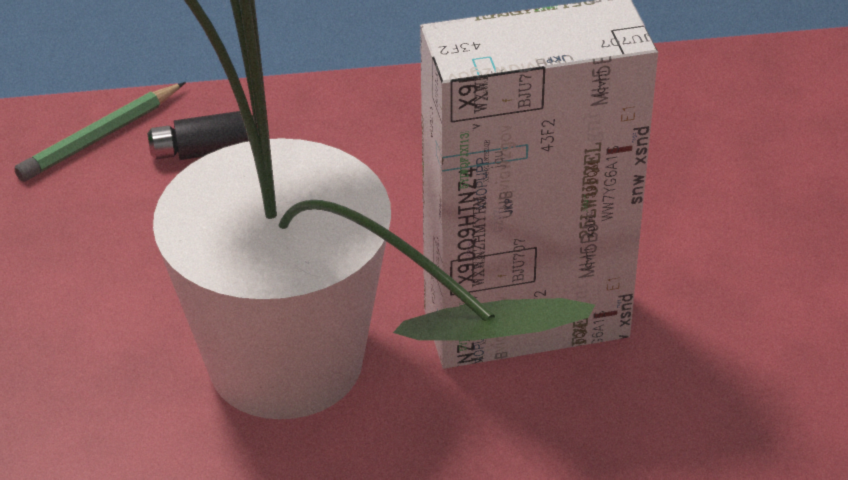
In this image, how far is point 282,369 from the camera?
754 mm

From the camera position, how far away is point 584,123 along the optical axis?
28.52 inches

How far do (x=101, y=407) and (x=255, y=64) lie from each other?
18.9cm

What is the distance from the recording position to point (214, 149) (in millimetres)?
904

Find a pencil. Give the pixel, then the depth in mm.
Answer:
[93,133], 917 mm

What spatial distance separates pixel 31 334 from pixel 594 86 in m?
0.290

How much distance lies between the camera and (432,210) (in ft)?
2.508

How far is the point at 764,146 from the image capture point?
916 mm

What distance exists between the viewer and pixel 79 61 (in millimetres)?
2148

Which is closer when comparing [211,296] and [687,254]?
[211,296]

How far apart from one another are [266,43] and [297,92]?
1236mm

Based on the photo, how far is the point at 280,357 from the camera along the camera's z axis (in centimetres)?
74.7

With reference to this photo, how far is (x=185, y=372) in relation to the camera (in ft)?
2.644

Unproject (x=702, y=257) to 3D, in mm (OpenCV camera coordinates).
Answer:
(132, 8, 857)

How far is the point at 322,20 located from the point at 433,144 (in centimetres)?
149.1

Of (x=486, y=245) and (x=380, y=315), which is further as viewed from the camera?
(x=380, y=315)

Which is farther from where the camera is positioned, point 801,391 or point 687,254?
point 687,254

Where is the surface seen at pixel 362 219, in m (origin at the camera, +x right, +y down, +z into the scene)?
(-0.023, -0.008, 0.676)
